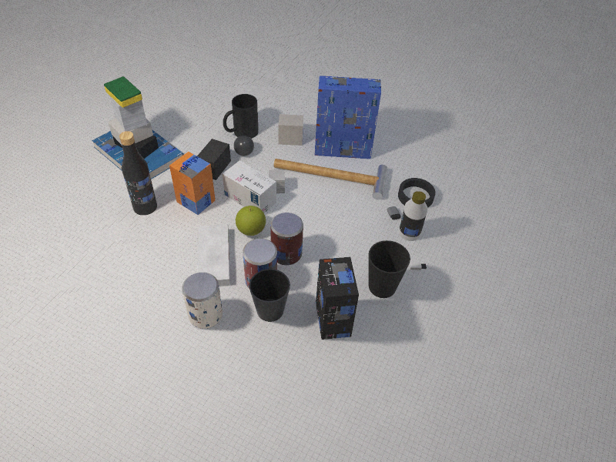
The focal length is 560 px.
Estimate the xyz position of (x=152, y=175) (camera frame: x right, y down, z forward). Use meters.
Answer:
(-0.412, -0.148, 1.488)

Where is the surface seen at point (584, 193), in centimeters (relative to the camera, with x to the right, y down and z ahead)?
(74.5, -10.1, 151.3)

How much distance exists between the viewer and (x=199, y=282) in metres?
1.142

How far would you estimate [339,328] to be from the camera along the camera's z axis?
116.4 cm

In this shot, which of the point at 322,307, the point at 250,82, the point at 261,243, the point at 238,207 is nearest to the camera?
the point at 322,307

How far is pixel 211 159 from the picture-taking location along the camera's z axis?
4.783 feet

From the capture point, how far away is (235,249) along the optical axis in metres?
1.344

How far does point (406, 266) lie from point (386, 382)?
241mm

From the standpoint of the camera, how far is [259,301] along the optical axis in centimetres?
114.4

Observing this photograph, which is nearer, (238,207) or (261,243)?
(261,243)

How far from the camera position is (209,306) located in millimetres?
1141

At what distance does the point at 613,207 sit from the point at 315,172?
0.794m

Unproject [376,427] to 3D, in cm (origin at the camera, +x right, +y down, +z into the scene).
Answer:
(13.0, 37.6, 107.0)

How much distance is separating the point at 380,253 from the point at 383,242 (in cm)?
3.3

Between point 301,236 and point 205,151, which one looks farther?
point 205,151

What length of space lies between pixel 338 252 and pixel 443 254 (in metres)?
0.254

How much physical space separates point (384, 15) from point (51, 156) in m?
1.299

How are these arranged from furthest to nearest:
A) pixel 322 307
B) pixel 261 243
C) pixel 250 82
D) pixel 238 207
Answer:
pixel 250 82 > pixel 238 207 > pixel 261 243 > pixel 322 307

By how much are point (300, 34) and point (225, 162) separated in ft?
2.399

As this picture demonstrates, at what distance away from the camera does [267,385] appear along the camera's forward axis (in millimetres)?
1119

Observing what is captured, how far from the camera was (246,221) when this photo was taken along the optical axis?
1325mm

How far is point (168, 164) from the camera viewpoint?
4.951 ft
